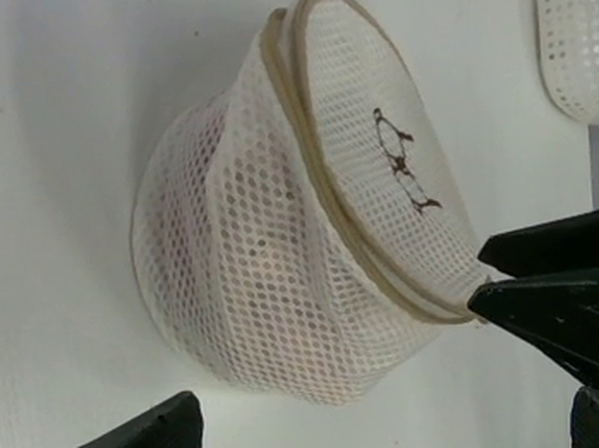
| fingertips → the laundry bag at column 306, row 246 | 13.5 centimetres. |
